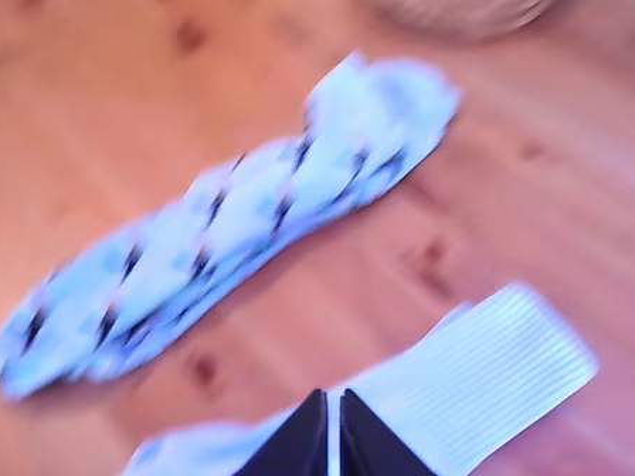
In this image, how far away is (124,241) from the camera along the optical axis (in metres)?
0.405

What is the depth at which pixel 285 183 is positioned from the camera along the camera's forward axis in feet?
1.402

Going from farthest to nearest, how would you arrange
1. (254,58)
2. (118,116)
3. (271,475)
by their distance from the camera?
(254,58)
(118,116)
(271,475)

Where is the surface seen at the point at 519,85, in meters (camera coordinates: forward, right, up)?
(0.497, 0.154, 0.116)

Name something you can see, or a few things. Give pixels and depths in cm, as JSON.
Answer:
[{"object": "plain socks", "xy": [457, 386], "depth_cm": 32.9}]

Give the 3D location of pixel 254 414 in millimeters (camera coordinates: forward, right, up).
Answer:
(344, -34, -96)

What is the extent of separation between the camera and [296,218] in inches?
16.14

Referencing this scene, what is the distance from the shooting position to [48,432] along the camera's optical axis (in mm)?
343

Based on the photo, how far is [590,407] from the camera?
13.40 inches

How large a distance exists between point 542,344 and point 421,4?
0.301 m

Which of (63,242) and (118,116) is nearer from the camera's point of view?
(63,242)

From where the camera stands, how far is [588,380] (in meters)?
0.349

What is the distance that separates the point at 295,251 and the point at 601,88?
27.1cm

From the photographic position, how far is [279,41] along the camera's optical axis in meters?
0.537

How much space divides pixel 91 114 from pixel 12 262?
0.137m

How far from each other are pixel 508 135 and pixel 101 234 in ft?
0.955

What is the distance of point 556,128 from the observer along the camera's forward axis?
469mm

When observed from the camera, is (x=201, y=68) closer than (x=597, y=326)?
No
